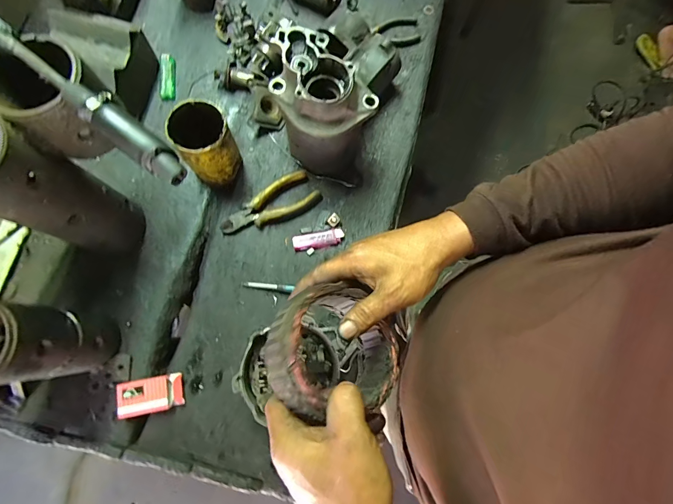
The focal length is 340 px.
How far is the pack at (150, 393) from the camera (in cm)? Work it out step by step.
Opposite edges: (116, 402), (183, 389)
Physical span parallel to the image plane: about 9.3 cm
Apparent span = sqrt((183 - 116)^2 + (402 - 389)^2) = 68 px
Depth = focal length * physical span / apparent span = 340 * 9.3 / 68 = 46.5 cm
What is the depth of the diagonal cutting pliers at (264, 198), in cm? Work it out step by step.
Opposite edges: (221, 231), (308, 178)
Physical span parallel to the image plane: about 15.8 cm
Apparent span = sqrt((308 - 221)^2 + (231 - 178)^2) = 102 px
Depth = focal length * physical span / apparent span = 340 * 15.8 / 102 = 52.7 cm
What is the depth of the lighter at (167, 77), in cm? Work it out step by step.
Opposite edges: (167, 53), (167, 100)
Physical span parallel to the image plane: about 7.9 cm
Apparent span = 100 - 53 = 47 px
Depth = focal length * physical span / apparent span = 340 * 7.9 / 47 = 57.1 cm
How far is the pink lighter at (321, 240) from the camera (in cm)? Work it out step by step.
Opposite edges: (292, 245), (344, 234)
Physical span parallel to the image plane: about 8.3 cm
Apparent span = sqrt((344 - 292)^2 + (245 - 234)^2) = 53 px
Depth = focal length * physical span / apparent span = 340 * 8.3 / 53 = 53.2 cm
